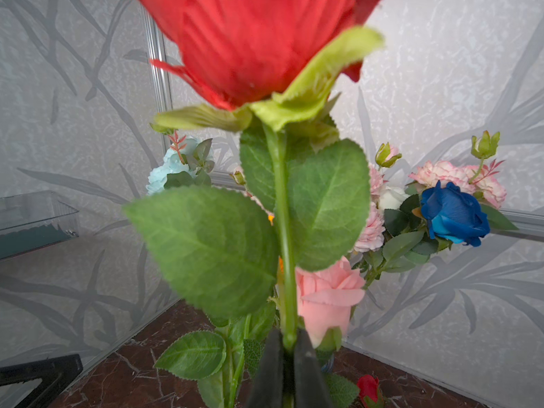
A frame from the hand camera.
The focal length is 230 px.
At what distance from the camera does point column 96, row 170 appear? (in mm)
~619mm
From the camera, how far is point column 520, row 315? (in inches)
~16.7in
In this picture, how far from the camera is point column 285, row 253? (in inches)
~3.1in
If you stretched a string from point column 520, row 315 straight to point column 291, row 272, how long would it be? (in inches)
~24.2in
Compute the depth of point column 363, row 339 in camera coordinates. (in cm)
~60.8cm
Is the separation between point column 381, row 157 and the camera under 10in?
no
